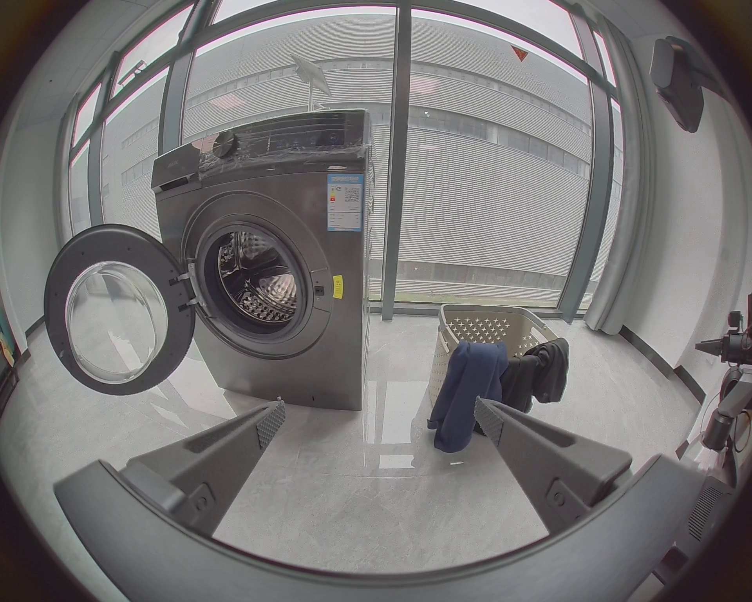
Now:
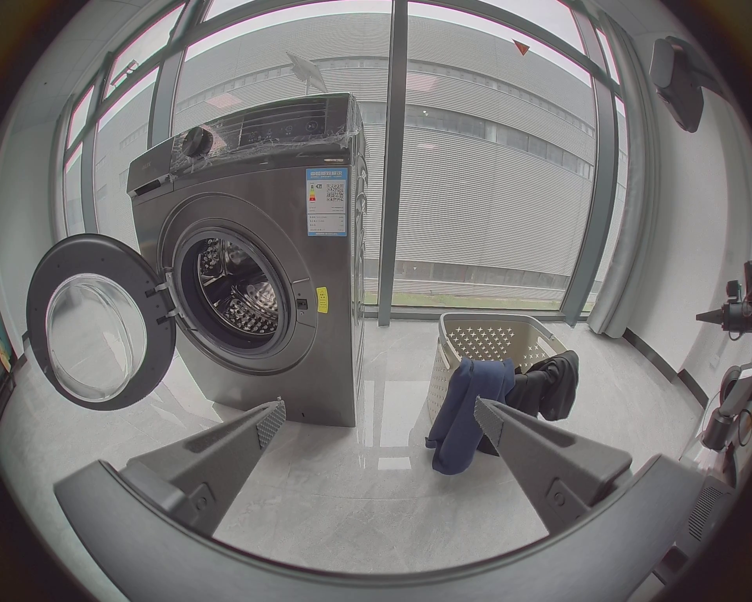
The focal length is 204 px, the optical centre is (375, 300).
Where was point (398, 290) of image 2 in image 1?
[400, 290]
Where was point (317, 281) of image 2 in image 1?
[333, 270]
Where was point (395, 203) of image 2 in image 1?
[399, 203]
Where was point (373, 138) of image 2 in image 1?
[377, 139]
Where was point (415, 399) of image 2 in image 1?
[417, 386]
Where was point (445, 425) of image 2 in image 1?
[446, 404]
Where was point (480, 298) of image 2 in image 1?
[479, 295]
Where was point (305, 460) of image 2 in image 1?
[314, 441]
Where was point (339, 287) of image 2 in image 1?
[353, 276]
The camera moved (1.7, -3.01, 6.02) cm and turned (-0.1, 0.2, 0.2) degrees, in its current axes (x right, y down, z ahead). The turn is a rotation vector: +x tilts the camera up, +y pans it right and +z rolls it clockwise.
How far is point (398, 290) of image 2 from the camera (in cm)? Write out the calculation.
Same point in image 1: (400, 290)
Lens distortion: small
With the camera's turn undone = (400, 290) rotated by (0.1, -0.2, -0.2) degrees = (399, 290)
Shift in x = 399 − 398 = 1 px, too small to triangulate
Depth ≈ 125.7 cm
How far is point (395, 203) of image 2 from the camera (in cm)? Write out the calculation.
Same point in image 1: (399, 203)
Lens distortion: small
With the camera's turn undone = (399, 203) rotated by (0.1, -0.2, -0.2) degrees = (398, 203)
Shift in x = 398 − 395 = 3 px, too small to triangulate
Depth ≈ 87.9 cm
